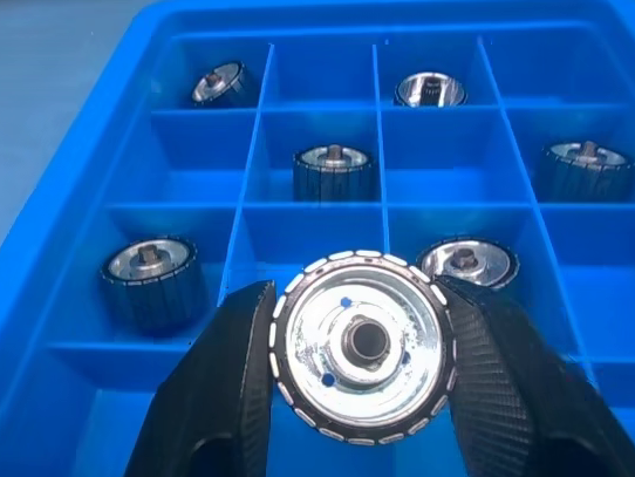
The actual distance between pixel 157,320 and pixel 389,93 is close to 164mm.
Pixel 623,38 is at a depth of 196mm.
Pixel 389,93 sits 242mm from the camera.
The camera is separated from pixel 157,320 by 158mm.
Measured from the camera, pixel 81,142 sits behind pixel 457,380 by 81mm.
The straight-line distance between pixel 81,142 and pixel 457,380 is 156mm.
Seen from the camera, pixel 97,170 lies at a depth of 170mm.
